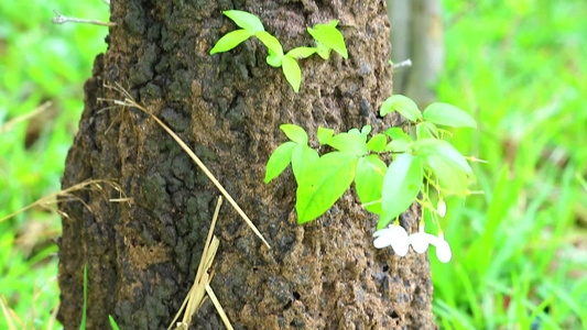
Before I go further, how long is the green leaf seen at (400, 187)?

4.2 centimeters

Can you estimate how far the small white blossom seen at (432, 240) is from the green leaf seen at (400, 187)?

5.8 centimeters

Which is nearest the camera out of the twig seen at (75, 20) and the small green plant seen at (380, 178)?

the small green plant

